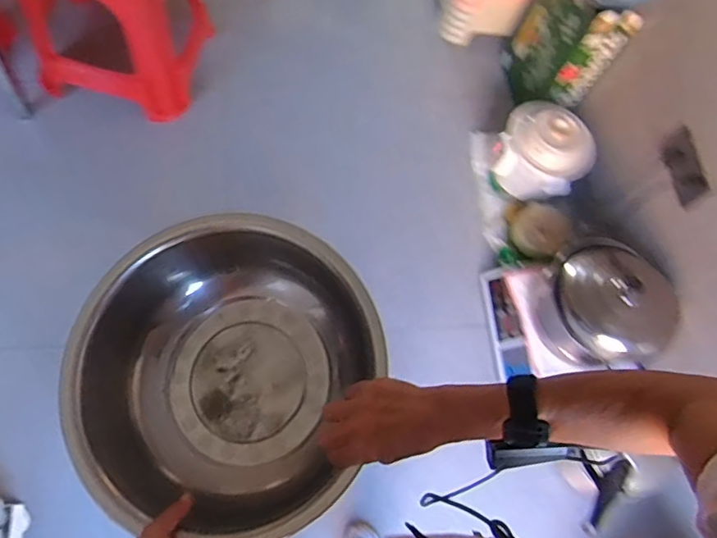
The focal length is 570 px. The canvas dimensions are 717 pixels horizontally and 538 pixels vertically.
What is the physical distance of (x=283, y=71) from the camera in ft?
6.72

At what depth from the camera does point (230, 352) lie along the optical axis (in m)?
0.66

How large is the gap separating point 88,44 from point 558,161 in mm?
1284

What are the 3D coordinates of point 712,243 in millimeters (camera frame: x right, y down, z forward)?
(768, -56, 1246)

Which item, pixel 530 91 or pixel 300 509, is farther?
pixel 530 91

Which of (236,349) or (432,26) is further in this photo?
(432,26)

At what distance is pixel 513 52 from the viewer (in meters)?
1.70

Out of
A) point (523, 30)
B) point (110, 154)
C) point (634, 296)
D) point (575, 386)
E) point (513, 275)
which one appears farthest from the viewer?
point (110, 154)

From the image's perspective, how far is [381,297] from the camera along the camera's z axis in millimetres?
1651

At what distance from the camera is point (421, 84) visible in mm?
1894

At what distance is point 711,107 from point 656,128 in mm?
217

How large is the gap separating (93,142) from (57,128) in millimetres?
104

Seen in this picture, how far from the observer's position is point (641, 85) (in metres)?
1.43

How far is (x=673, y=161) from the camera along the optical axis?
127.3 centimetres

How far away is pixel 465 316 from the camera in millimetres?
1511

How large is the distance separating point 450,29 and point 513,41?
216mm

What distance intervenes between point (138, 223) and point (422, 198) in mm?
936

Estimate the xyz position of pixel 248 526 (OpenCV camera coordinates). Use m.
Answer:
(-0.101, 0.238, 0.529)

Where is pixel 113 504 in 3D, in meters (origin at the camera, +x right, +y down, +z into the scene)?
(-0.227, 0.219, 0.533)

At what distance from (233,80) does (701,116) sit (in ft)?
4.83

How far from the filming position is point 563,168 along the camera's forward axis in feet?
4.74

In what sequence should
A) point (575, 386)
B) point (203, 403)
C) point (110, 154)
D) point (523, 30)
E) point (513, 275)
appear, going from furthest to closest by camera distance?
point (110, 154)
point (523, 30)
point (513, 275)
point (203, 403)
point (575, 386)

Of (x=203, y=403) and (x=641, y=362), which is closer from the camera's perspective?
(x=203, y=403)
